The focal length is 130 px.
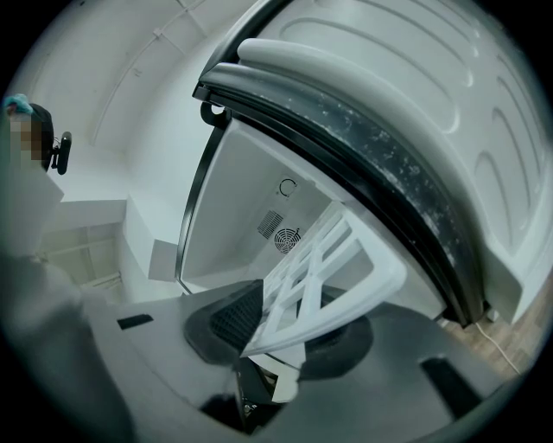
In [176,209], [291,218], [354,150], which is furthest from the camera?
[176,209]

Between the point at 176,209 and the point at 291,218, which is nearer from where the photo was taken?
the point at 291,218

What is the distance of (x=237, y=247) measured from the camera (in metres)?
0.430

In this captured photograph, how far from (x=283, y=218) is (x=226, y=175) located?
209 millimetres

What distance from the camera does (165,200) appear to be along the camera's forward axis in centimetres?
68.9

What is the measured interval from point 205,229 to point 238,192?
0.306ft

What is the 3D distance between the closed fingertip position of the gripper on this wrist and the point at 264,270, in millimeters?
345

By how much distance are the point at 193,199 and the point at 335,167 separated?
0.187 meters

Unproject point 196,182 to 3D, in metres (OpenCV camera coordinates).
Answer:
(-0.111, -0.051, 0.161)

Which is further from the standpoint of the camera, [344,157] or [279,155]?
[279,155]

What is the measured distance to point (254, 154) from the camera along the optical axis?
0.185 metres

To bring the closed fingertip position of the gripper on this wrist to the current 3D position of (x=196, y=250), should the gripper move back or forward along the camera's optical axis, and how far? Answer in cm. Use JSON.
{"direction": "forward", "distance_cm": 13.8}

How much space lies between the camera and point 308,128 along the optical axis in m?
0.062

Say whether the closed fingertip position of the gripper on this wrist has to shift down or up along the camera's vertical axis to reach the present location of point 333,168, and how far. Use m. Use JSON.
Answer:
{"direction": "up", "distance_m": 0.084}

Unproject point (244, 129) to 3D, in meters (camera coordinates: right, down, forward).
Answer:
(-0.035, -0.098, 0.124)

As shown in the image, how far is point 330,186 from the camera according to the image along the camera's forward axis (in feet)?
0.360

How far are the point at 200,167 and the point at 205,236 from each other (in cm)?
14.2

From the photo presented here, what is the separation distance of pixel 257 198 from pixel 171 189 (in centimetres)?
71.1

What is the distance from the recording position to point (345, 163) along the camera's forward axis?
65 millimetres

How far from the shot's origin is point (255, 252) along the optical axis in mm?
416

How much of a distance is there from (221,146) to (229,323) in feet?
0.565

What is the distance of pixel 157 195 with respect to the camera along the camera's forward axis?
0.689 metres

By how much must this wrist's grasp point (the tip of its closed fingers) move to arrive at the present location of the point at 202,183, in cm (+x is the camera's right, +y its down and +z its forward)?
(-9.3, -10.1, 5.3)

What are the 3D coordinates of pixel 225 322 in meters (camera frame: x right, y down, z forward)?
(-0.031, 0.062, 0.063)

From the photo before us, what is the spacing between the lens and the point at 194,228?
199mm

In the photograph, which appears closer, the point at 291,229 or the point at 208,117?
the point at 208,117

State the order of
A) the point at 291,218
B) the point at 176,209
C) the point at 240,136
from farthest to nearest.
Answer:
the point at 176,209 > the point at 291,218 > the point at 240,136
